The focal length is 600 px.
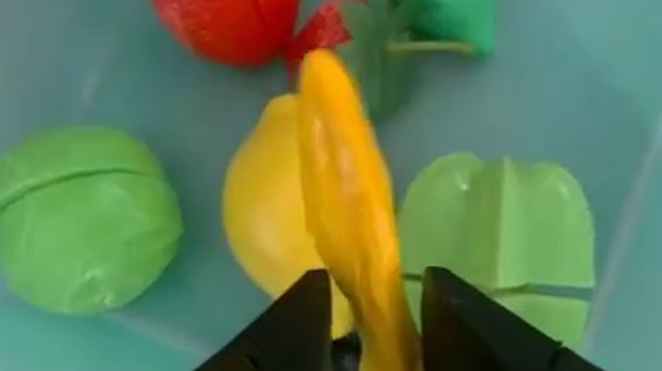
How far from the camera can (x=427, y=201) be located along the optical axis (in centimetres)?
14.5

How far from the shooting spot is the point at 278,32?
16.6 cm

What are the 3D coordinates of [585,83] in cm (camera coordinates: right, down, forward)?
(7.7, -3.1, 18.0)

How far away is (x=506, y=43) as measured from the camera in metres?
0.18

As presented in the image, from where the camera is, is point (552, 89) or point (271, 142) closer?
point (271, 142)

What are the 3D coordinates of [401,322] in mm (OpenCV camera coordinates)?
(12, 23, 101)

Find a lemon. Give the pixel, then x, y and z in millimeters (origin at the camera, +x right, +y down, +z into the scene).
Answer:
(260, 213), at (-17, 7, 144)

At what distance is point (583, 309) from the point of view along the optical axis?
13.9 cm

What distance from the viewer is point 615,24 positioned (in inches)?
7.15

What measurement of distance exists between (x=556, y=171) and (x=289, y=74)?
0.271 ft

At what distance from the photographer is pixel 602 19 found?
182 millimetres

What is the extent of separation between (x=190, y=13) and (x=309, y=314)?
0.10 m

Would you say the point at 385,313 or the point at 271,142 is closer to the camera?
the point at 385,313

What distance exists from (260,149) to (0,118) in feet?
0.33

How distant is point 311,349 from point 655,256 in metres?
0.14

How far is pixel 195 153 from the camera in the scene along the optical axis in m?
0.18

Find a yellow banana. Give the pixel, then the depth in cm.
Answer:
(352,237), 9.9 cm

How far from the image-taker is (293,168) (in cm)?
14.1
